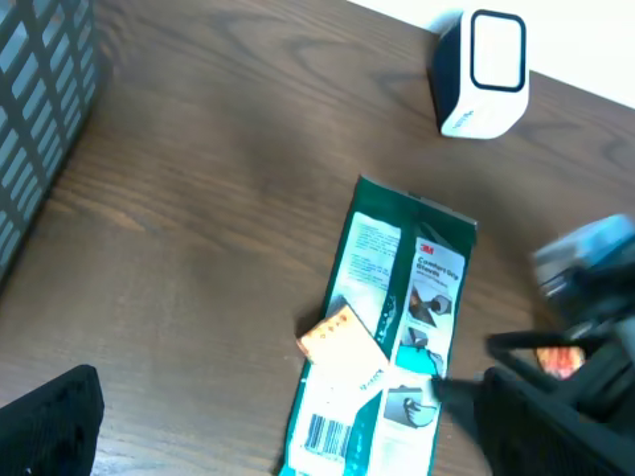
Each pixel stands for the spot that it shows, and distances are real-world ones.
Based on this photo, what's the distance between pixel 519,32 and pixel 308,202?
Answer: About 30.0 cm
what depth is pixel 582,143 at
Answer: About 58.9 cm
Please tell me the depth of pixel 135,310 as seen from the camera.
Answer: About 35.7 cm
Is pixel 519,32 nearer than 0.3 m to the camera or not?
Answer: No
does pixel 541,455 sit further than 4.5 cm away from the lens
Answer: Yes
